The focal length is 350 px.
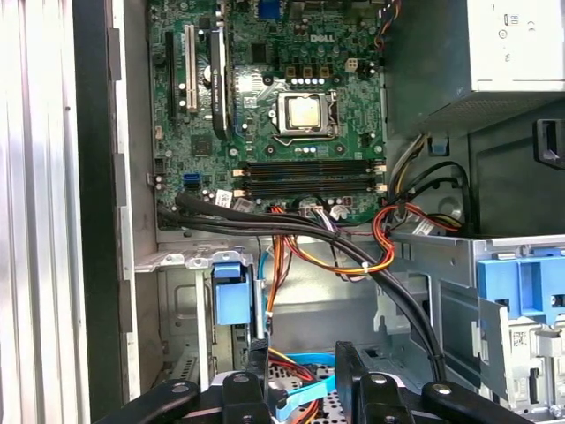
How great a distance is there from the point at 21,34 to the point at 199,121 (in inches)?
8.22

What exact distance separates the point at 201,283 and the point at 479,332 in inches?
7.40

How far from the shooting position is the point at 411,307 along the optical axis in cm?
28.1

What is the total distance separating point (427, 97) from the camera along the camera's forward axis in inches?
11.98

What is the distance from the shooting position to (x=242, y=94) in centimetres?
36.6

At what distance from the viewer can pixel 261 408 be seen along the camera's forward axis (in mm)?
88

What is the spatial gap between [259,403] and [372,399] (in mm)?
31

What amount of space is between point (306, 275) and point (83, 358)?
0.251 m

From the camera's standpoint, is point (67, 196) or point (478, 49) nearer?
point (478, 49)

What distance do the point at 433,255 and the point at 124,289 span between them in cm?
23.8

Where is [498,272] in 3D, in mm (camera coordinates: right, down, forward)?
(143, 37, 230)

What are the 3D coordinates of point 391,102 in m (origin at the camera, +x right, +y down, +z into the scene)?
(0.118, -0.124, 0.378)

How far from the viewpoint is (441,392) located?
0.332 feet

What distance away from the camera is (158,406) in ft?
0.302

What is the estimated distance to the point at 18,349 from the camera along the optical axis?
1.163 ft

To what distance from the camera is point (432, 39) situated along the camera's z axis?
290 mm

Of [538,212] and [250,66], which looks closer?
[538,212]

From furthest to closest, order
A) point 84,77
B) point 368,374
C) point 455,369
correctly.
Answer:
1. point 455,369
2. point 84,77
3. point 368,374

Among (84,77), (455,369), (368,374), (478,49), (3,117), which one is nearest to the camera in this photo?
(368,374)

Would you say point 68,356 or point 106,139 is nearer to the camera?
point 106,139

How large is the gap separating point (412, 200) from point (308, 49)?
0.662ft

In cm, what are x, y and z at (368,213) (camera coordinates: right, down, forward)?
(9.3, -0.3, 38.0)

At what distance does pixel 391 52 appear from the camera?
367 millimetres
